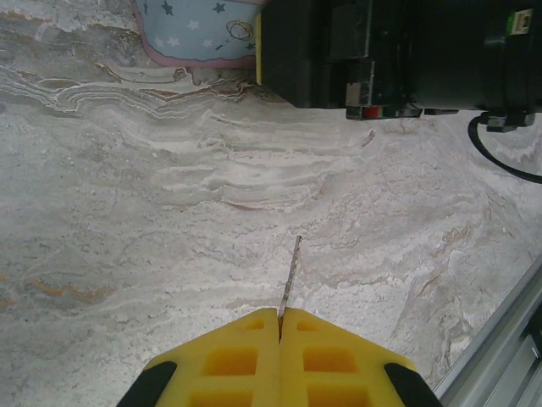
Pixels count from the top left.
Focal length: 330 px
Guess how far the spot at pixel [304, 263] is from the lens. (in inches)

8 inches

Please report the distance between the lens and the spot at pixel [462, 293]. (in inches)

12 inches

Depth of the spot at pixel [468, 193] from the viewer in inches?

13 inches

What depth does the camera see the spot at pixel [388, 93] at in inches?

5 inches

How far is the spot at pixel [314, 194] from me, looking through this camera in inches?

9 inches

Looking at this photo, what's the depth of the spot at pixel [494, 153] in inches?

15 inches

